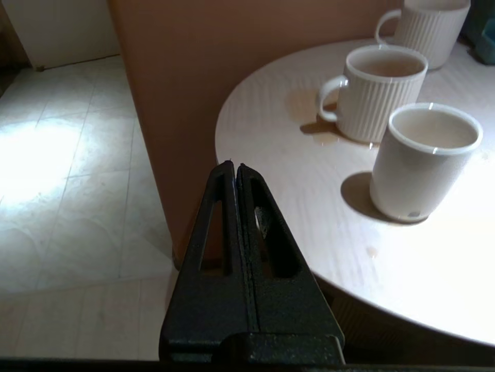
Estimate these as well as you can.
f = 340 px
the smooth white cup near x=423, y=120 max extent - 12.5 cm
